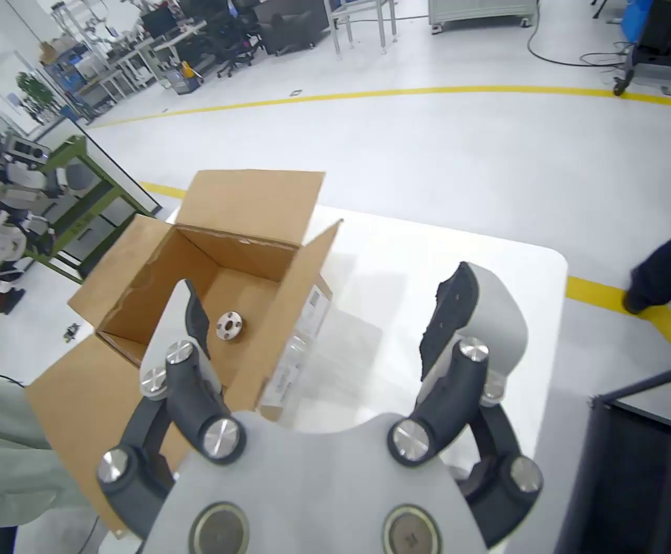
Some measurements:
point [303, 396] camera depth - 16 in
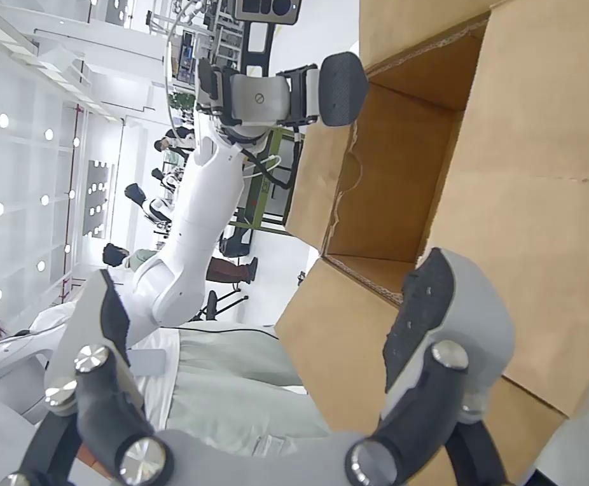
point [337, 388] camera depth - 11 in
